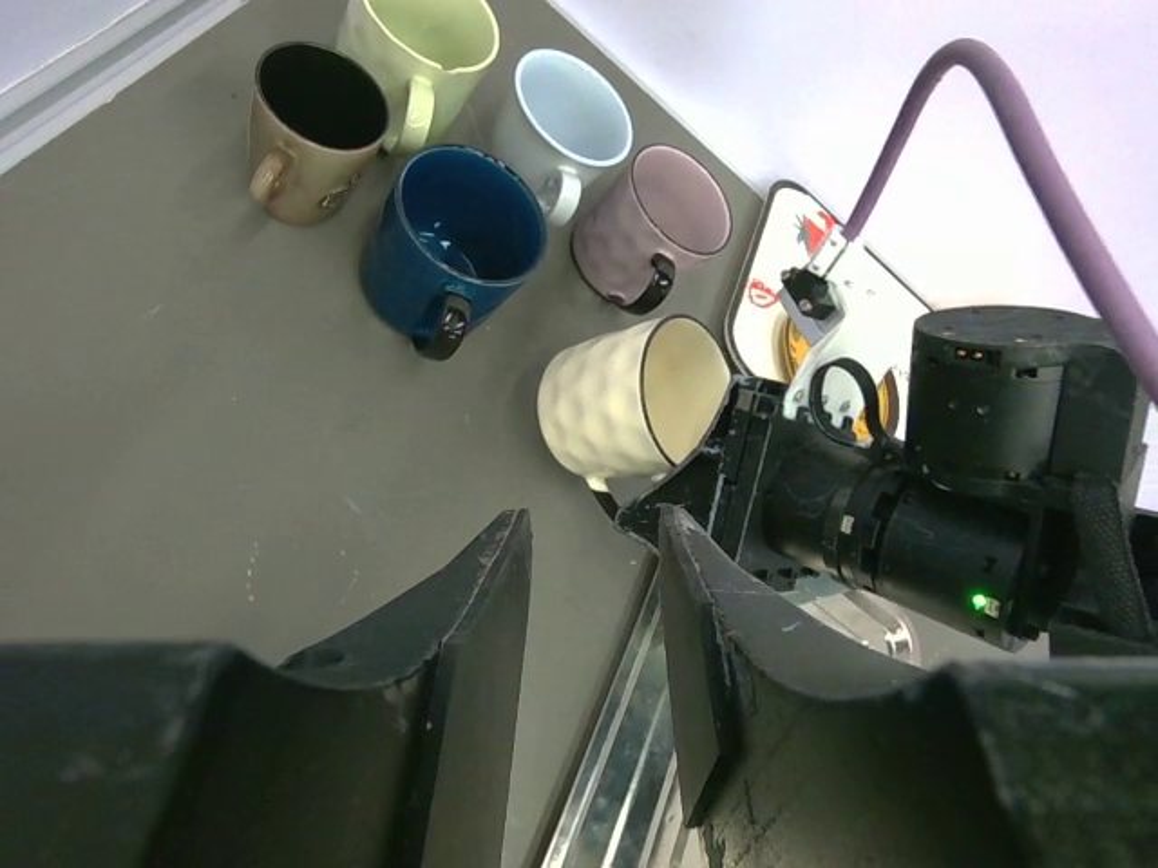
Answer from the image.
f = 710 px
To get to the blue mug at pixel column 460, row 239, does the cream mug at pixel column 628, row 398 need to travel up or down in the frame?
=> up
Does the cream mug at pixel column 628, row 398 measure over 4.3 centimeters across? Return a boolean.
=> true
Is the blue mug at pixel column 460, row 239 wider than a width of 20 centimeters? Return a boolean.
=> false
